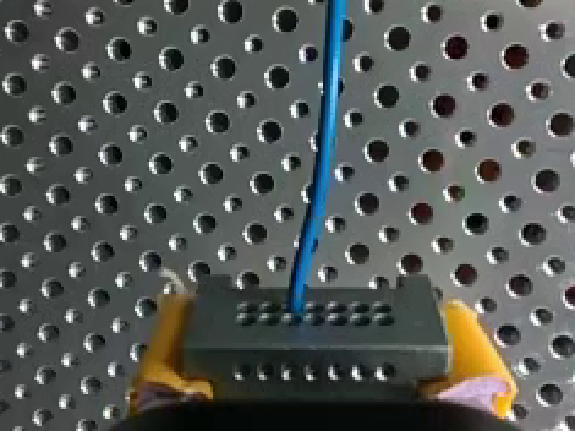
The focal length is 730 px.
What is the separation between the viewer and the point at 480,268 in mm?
270

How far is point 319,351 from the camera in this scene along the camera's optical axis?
0.111 metres

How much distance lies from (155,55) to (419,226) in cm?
11.6

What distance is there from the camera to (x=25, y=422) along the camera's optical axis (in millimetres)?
323

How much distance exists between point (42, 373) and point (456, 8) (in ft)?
0.733

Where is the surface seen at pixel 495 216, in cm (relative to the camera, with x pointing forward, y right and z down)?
(26.5, 7.5, 0.0)

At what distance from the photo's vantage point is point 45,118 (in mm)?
290

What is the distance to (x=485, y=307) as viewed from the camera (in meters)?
0.277

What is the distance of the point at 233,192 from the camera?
280mm

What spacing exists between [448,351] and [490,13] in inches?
6.67

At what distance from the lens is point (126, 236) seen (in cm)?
29.4

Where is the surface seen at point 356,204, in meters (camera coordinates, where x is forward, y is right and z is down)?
(0.273, 0.026, -0.004)

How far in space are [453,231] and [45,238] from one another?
0.161 meters

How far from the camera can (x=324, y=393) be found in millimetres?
114

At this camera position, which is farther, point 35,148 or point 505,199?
point 35,148

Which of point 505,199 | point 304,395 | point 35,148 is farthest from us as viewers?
point 35,148

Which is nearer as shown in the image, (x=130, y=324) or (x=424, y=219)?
(x=424, y=219)

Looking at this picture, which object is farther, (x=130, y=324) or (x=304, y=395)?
(x=130, y=324)

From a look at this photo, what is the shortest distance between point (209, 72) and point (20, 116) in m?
0.077

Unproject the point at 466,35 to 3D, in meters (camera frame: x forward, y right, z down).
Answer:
(0.251, 0.061, -0.061)

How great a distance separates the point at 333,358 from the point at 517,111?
0.170 m

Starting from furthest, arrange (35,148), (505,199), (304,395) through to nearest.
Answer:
(35,148), (505,199), (304,395)

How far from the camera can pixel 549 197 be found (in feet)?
0.852
